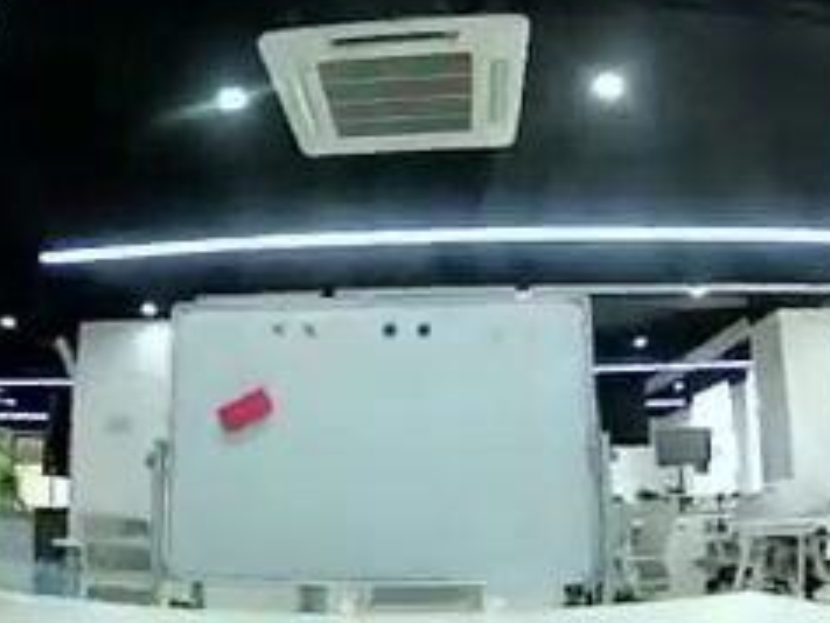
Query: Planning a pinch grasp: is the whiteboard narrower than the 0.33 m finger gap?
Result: No
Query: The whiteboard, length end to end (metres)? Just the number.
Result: 0.90
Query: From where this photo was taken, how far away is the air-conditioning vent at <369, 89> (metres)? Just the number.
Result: 2.69
